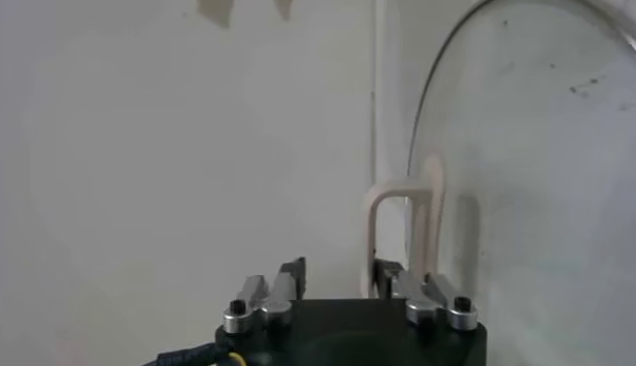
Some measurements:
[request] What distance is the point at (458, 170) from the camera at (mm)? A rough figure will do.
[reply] Roughly 235 mm from the viewpoint.
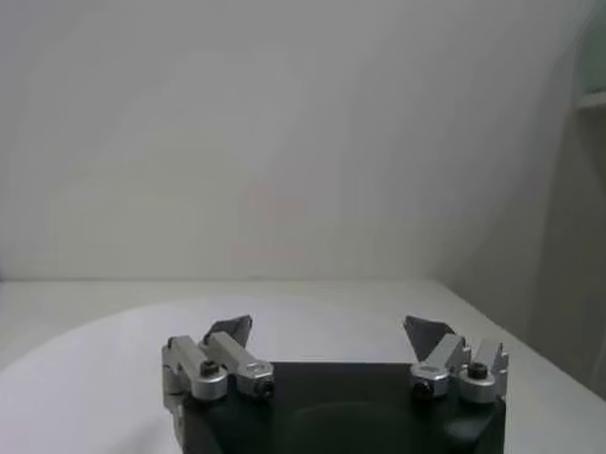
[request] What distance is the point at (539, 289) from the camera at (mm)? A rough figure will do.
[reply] Roughly 664 mm from the viewpoint.
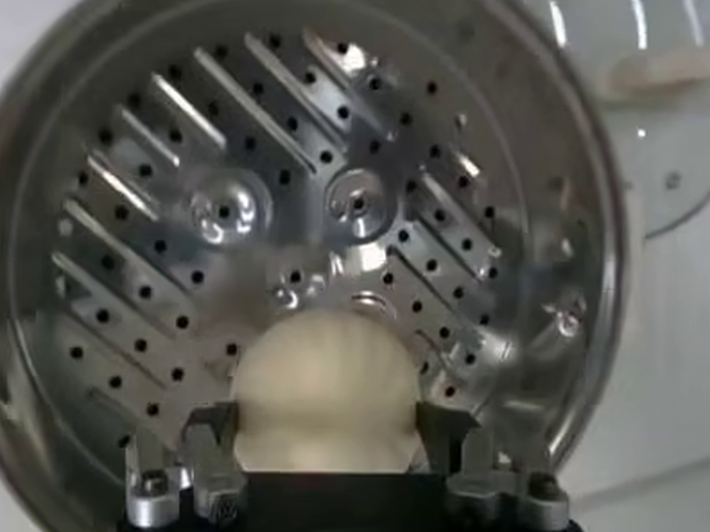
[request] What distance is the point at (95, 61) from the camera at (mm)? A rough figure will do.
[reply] Roughly 253 mm from the viewpoint.
